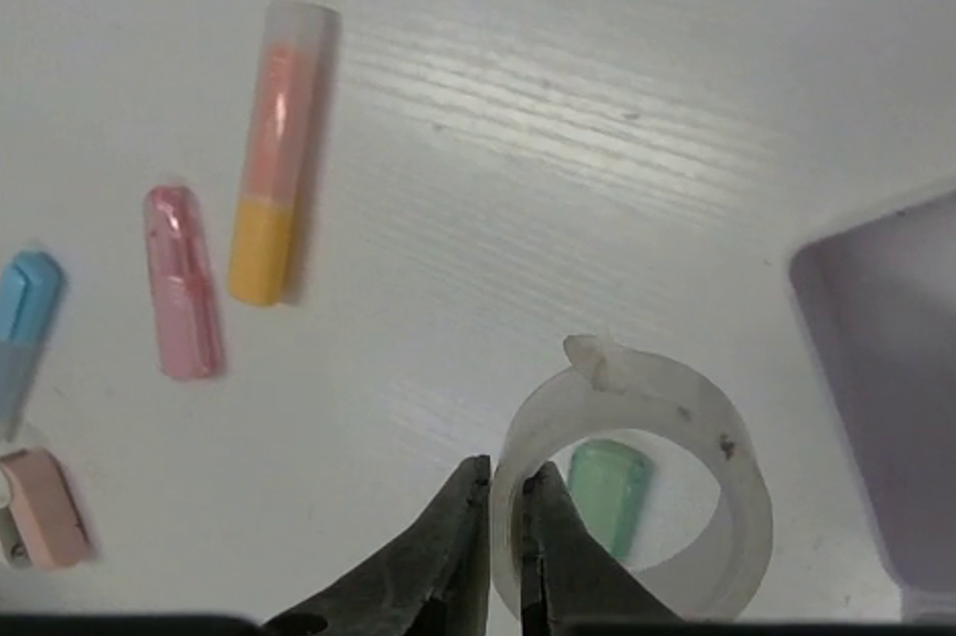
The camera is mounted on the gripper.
Give the true size of the orange highlighter along its longest axis. Tell me briefly. 4.6 inches, roughly.
how wide would u say the orange highlighter is
Tell me briefly. About 0.9 inches.
Could you estimate how far the orange highlighter is from the camera? Answer in a sentence. It's roughly 11.5 inches from the lens.
